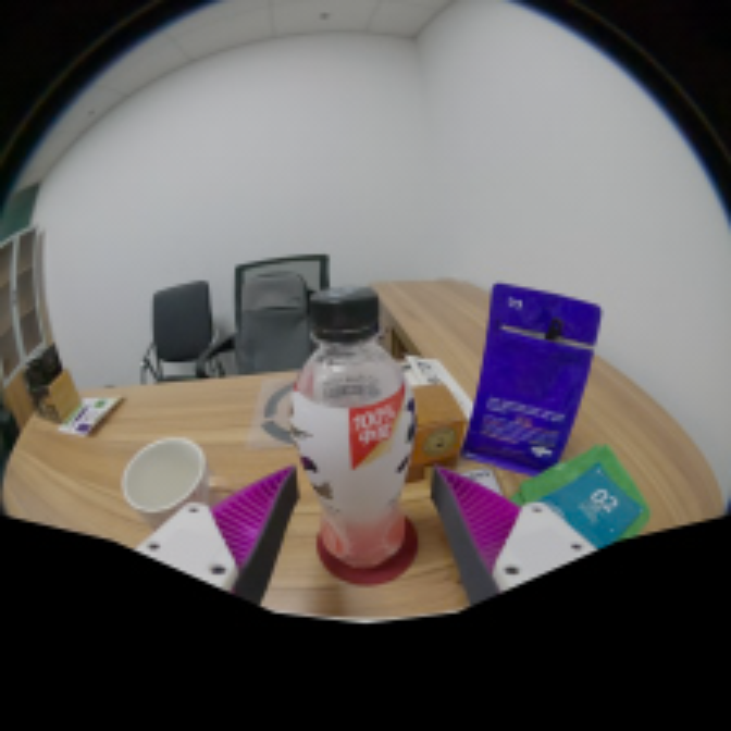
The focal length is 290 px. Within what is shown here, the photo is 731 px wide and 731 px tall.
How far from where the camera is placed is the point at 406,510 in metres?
0.249

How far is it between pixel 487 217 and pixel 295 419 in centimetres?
113.5

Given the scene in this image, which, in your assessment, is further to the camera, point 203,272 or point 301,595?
point 203,272

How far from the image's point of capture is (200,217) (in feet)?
3.938

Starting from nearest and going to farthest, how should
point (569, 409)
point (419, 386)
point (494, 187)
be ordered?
1. point (569, 409)
2. point (419, 386)
3. point (494, 187)

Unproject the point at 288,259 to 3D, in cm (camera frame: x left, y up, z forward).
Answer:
(32.9, 44.7, 112.8)

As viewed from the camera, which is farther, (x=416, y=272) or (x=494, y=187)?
(x=416, y=272)

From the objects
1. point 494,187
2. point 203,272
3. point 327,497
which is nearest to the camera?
point 327,497

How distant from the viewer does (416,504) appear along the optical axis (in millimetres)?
256

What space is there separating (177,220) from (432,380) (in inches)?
62.83

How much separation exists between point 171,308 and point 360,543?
4.783 ft

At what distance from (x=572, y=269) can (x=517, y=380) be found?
0.605m

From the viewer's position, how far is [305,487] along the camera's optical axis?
27.8 cm

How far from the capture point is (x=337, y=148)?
1168mm

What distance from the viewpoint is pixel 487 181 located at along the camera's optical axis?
86.9 centimetres

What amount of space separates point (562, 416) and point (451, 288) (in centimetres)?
92.8

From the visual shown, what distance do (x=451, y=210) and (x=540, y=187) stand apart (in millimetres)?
626

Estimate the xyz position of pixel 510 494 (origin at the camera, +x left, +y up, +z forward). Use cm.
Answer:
(-15.3, -13.8, 25.1)

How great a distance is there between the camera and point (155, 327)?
1176 millimetres

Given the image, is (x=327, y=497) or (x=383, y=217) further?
(x=383, y=217)

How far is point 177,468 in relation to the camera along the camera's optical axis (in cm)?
21.8

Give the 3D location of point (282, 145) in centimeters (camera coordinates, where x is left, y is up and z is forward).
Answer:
(44.0, 114.9, 111.0)

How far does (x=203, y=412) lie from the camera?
39.9 centimetres
